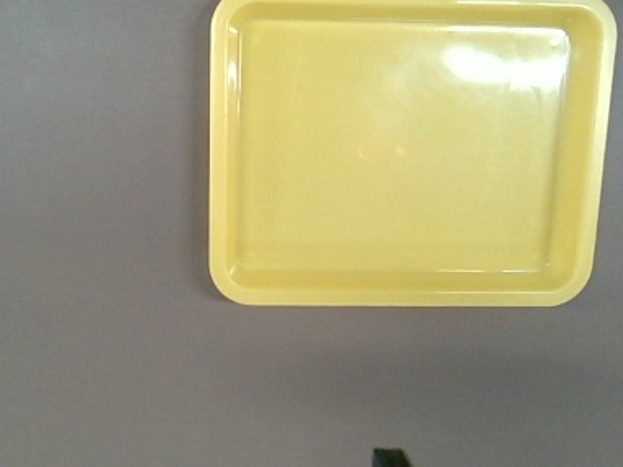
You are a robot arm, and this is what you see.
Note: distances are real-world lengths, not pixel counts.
The vector from the spot at pixel (279, 269) to the spot at pixel (251, 79) has a length of 17 cm.
Between the spot at pixel (615, 205) and the spot at pixel (331, 317), the distance is 27 cm.
From where the picture was taken, the spot at pixel (264, 63) is about 54 cm away.
